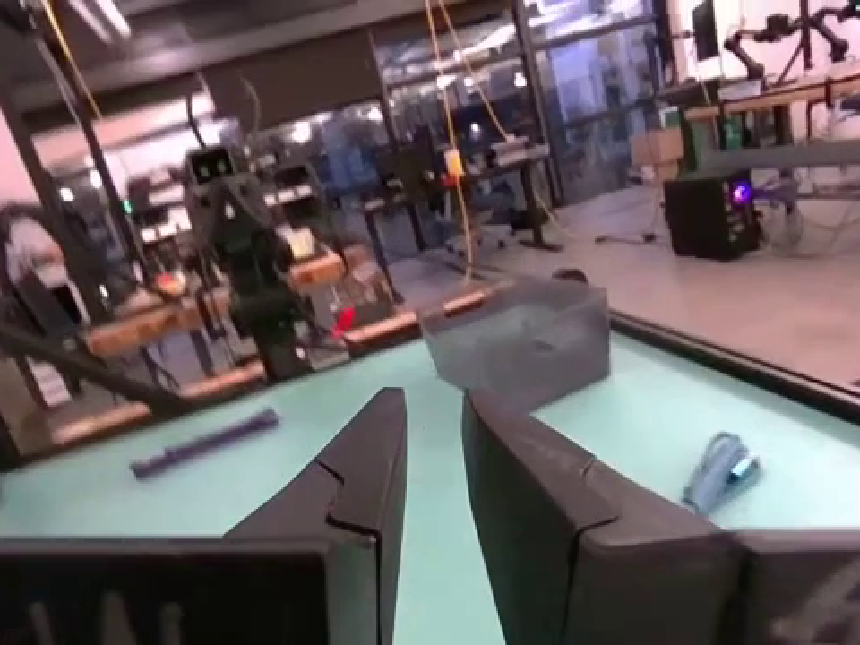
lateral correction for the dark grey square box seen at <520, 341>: right
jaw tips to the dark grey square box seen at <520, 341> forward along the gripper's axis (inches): 14.6
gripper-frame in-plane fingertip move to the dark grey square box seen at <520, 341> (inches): 4.0 right, then 5.5 down
